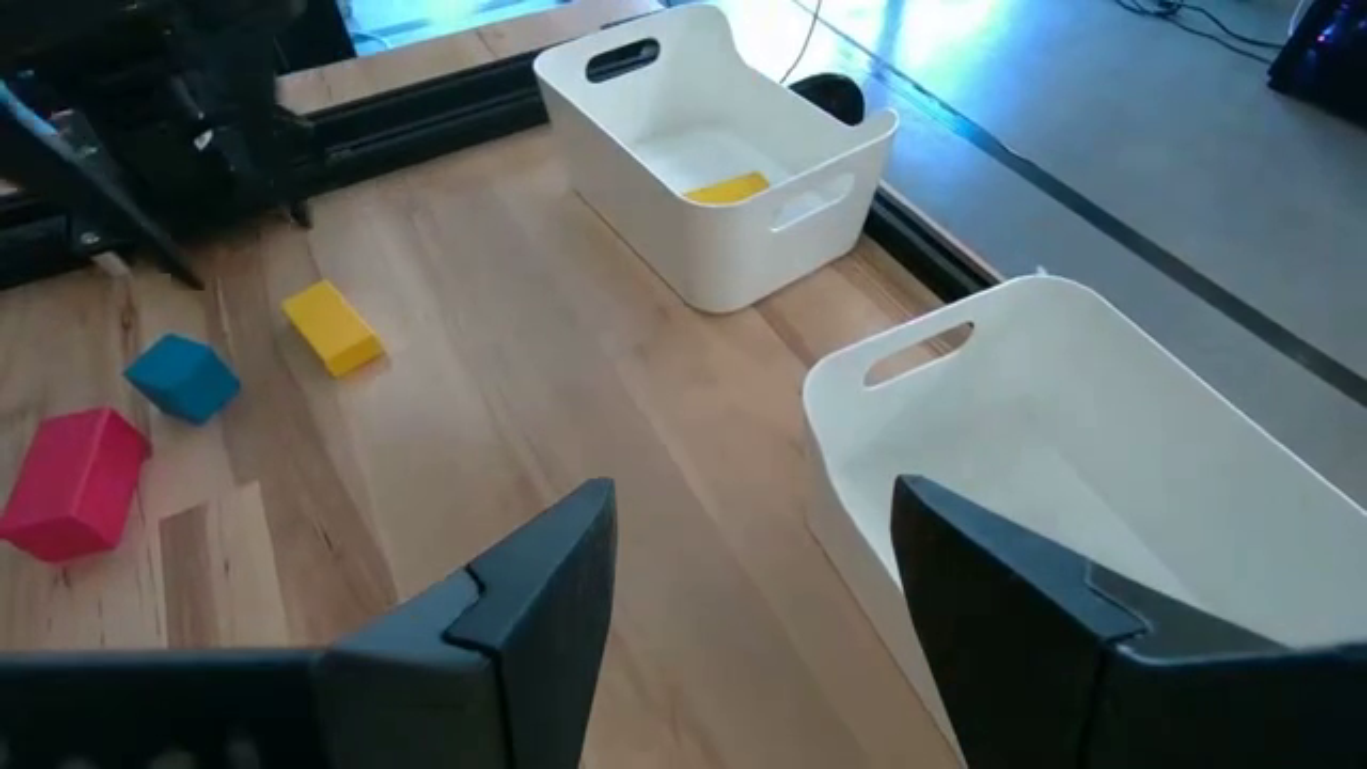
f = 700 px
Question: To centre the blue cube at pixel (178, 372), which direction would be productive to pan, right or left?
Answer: left

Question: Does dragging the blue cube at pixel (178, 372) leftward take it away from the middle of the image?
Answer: yes

